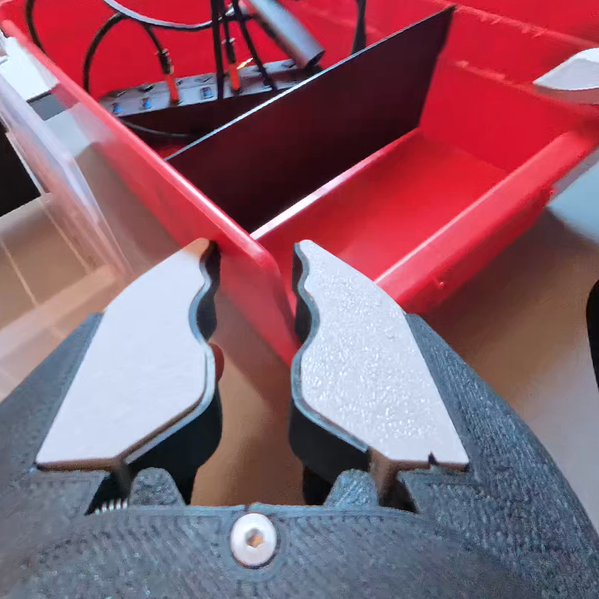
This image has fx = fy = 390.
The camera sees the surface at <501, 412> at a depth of 3.0 inches.
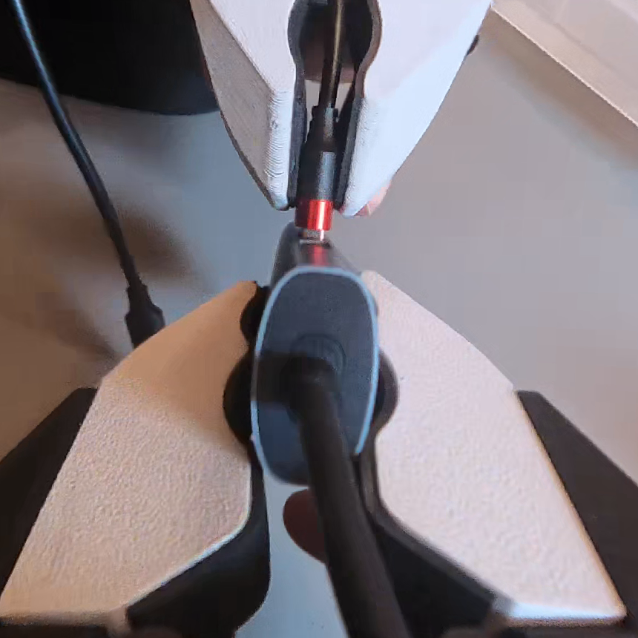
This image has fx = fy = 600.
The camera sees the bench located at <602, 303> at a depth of 9.4 inches.
